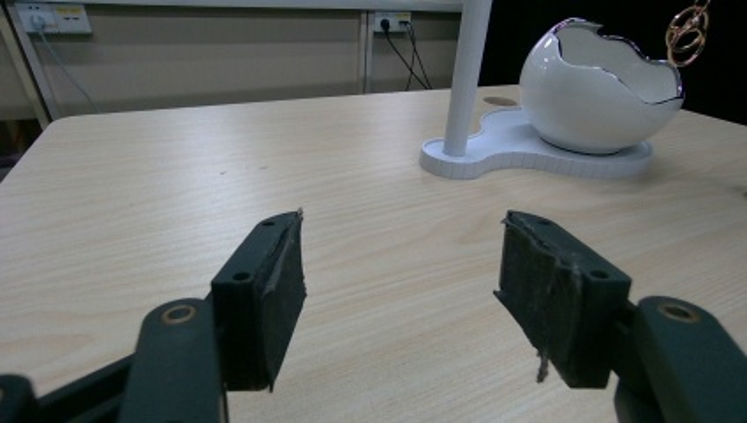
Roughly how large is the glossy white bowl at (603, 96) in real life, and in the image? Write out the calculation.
Real span ≈ 12.2 cm
Edge pixels: (529, 58), (657, 129)
Span in pixels = √((657 - 529)² + (129 - 58)²) = 146 px
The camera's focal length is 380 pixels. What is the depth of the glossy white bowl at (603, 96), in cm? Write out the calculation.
Distance = focal length × real span / span in pixels = 380 × 12.2 / 146 = 31.8 cm
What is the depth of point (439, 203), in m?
0.287
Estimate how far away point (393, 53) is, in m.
1.715
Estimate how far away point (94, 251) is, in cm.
21.7
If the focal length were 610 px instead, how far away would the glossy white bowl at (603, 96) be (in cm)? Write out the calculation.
Distance = focal length × real span / span in pixels = 610 × 12.2 / 146 = 51.0 cm
